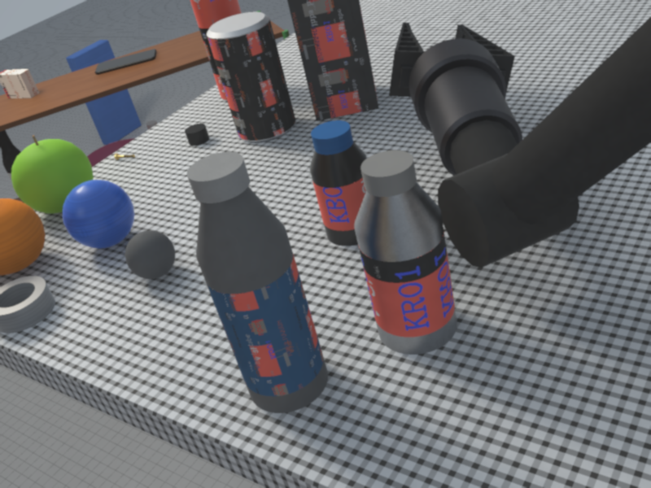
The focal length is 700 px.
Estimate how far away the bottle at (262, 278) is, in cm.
38.9
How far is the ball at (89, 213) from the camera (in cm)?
59.0
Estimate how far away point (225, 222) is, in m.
0.360
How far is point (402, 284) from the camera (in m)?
0.412
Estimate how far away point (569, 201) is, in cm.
40.1
